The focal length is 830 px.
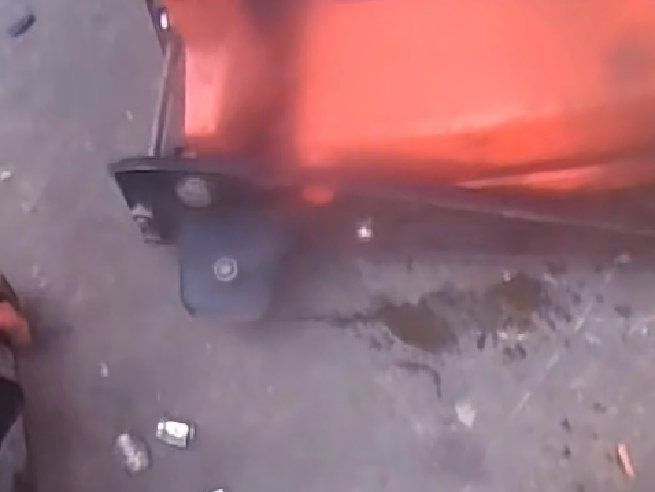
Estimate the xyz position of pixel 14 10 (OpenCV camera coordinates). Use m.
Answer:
(-0.323, -0.243, 0.845)

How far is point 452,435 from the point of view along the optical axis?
637mm

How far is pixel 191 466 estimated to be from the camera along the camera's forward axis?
626 mm

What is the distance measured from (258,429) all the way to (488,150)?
27.3 centimetres

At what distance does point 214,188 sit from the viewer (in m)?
0.57

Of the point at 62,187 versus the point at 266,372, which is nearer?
the point at 266,372

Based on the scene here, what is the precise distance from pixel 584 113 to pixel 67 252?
0.44 m

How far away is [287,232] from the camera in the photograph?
602 millimetres

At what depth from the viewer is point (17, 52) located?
0.82 metres

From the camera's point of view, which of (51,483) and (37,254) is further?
(37,254)

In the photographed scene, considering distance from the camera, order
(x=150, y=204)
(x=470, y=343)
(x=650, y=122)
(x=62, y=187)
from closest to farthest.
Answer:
(x=650, y=122)
(x=150, y=204)
(x=470, y=343)
(x=62, y=187)

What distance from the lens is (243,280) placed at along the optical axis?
1.947ft

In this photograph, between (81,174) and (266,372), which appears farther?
(81,174)

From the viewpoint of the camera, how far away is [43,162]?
756 millimetres

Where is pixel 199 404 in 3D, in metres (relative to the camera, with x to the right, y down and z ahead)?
(-0.101, 0.125, 0.651)

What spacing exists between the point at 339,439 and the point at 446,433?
0.268 feet

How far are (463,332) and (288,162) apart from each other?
0.21 meters

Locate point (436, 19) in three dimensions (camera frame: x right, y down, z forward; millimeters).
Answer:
(74, -154, 565)

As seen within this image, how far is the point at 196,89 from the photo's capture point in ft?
1.87

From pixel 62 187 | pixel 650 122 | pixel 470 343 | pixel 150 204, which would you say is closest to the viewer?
pixel 650 122

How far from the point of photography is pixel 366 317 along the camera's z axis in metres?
0.66

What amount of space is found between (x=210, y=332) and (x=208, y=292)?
102 mm

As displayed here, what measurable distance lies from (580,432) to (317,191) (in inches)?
10.71
